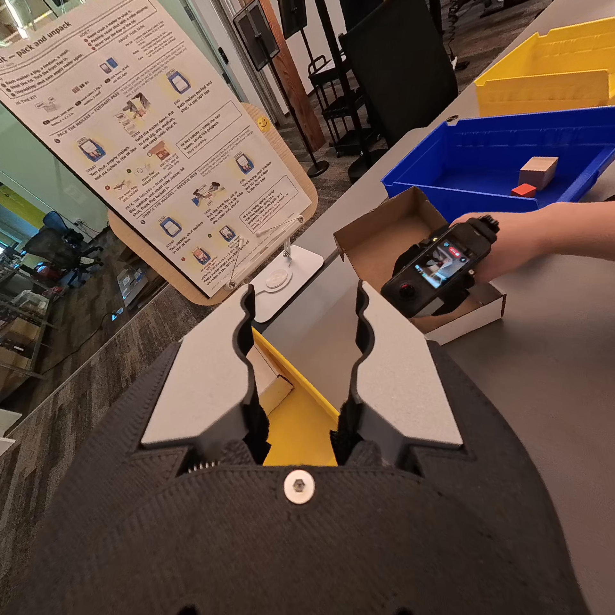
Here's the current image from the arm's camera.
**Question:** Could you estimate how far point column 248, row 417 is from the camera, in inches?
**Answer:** Depth: 2.9 inches.

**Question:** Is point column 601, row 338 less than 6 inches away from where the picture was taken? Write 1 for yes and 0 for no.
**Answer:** 0

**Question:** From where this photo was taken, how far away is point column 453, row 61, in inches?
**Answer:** Roughly 96.1 inches from the viewpoint.

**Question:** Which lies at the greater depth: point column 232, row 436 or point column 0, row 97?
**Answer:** point column 0, row 97

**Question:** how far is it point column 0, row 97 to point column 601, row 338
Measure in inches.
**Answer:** They're about 33.1 inches apart.

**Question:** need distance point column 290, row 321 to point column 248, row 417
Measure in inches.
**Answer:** They're about 19.4 inches apart.

